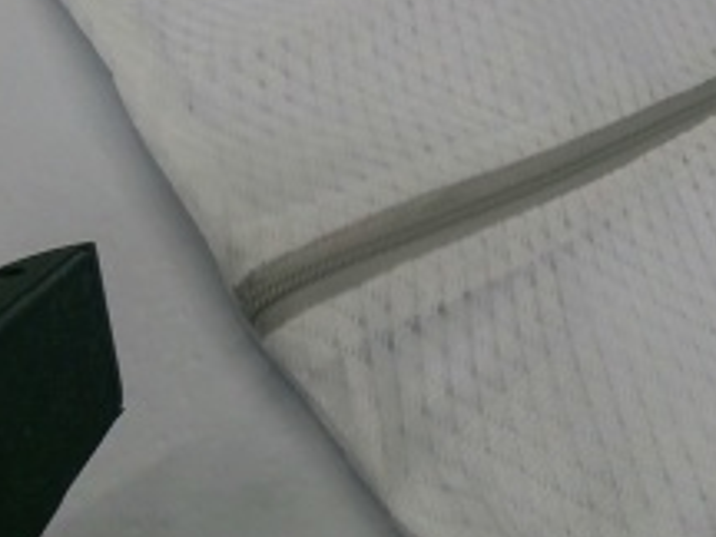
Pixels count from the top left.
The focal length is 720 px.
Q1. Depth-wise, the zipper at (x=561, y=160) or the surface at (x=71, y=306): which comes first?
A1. surface at (x=71, y=306)

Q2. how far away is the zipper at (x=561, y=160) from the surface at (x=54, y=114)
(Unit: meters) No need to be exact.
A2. 0.12

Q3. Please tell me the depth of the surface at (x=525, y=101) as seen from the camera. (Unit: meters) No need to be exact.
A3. 0.18

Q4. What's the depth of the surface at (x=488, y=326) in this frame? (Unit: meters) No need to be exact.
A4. 0.15

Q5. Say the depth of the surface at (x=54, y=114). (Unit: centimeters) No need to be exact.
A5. 16

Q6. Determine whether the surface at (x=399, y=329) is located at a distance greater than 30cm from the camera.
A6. nope

